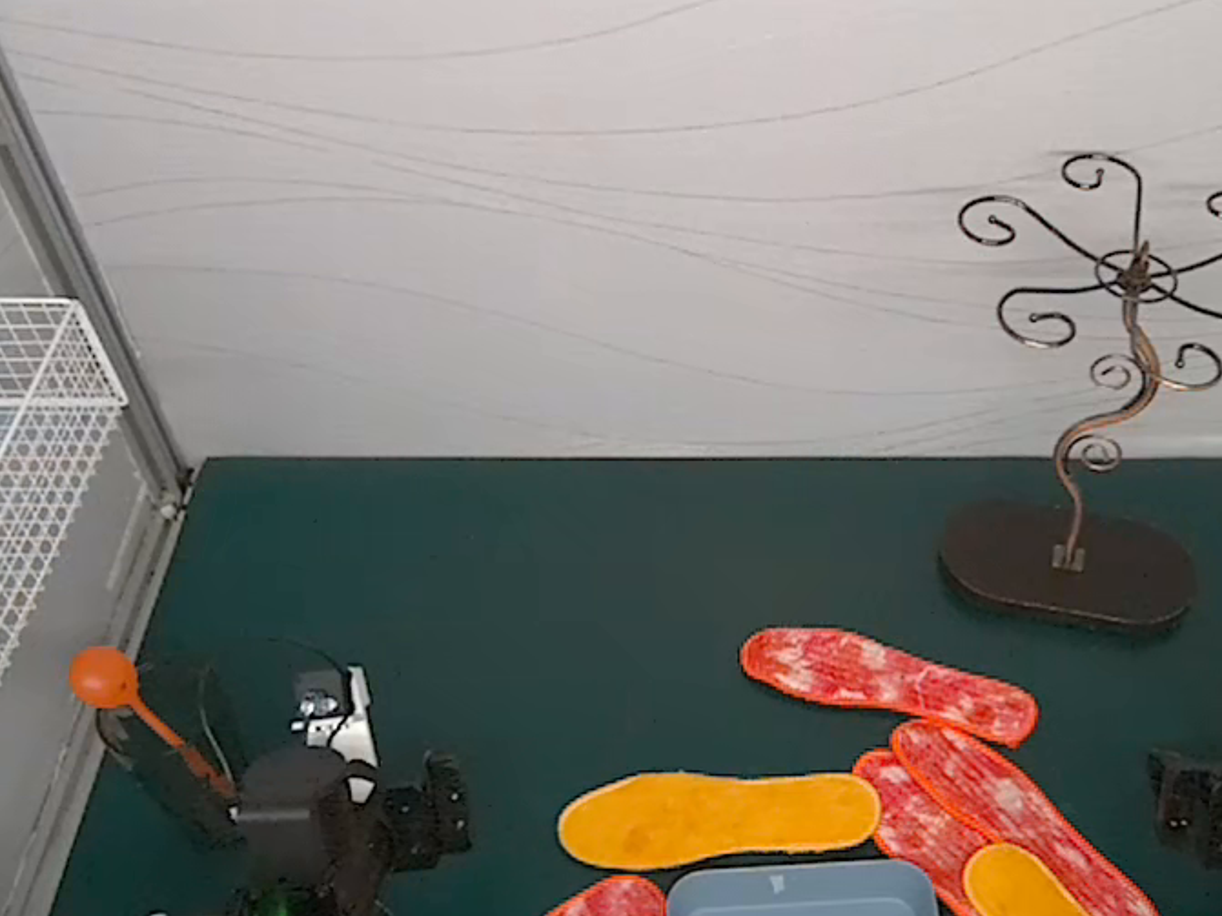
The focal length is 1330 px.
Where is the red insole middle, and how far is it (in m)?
(1004, 807), 1.002 m
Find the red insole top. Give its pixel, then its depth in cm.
(805, 663), 109.2 cm
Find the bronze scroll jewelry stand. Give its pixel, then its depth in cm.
(1038, 556), 115.4 cm
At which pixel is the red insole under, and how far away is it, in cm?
(907, 829), 99.5 cm
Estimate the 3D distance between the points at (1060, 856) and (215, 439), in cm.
84.8
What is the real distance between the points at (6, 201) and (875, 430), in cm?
74.1
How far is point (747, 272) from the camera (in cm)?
113.9
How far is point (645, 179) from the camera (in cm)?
103.9
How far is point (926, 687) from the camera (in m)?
1.077
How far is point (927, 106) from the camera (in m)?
1.005
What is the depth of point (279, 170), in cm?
103.1
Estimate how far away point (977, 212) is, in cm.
93.7
